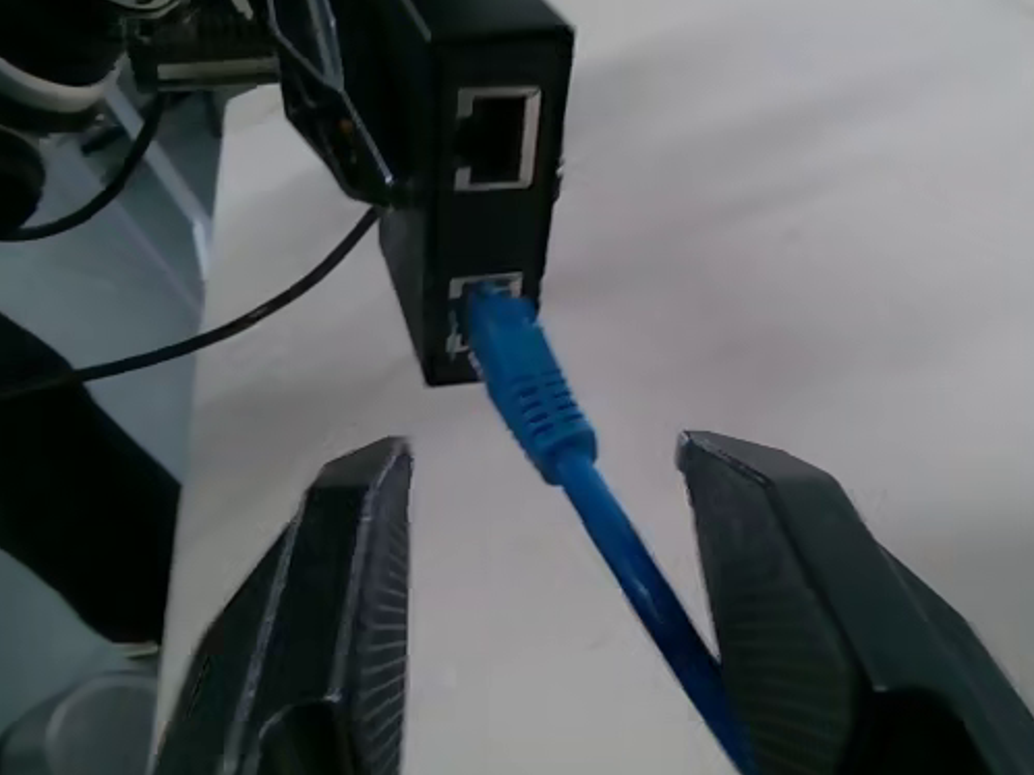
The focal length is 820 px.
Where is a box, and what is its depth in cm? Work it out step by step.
Position in the image: (471, 133)
Opposite edges: (401, 160), (561, 154)
Size in the image = √((561 - 401)² + (160 - 154)²) = 160 px
Actual size ≈ 2.3 cm
Distance = focal length × actual size / size in the image = 820 × 2.3 / 160 = 11.8 cm
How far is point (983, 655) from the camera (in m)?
0.062
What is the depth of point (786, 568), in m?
0.070
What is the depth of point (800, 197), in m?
0.281
